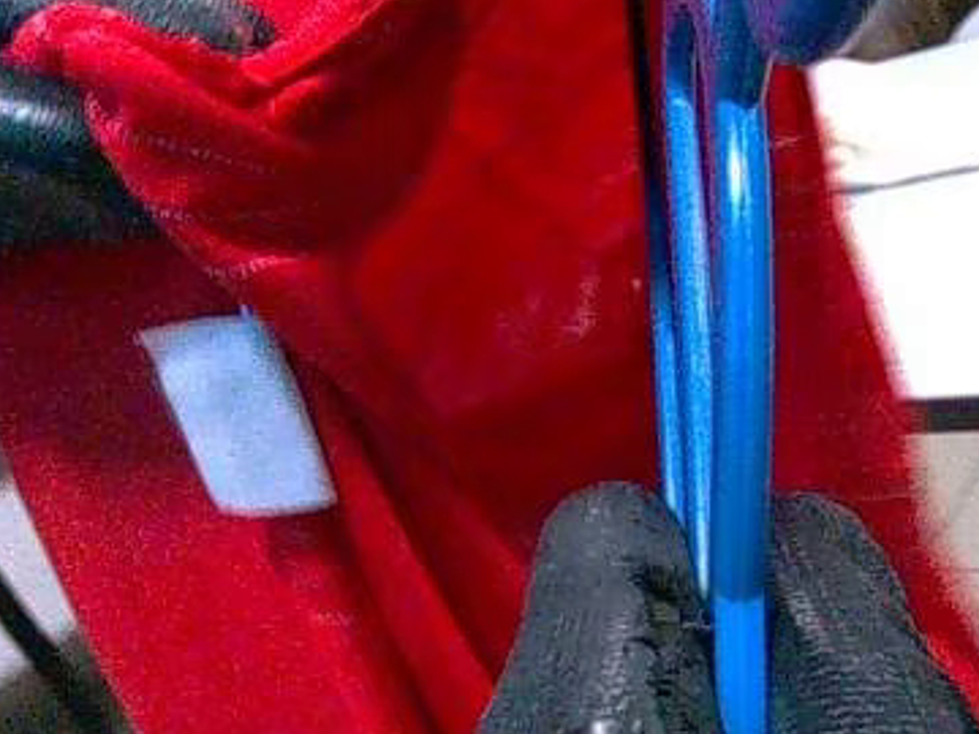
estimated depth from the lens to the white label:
146 mm
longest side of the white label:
28 mm
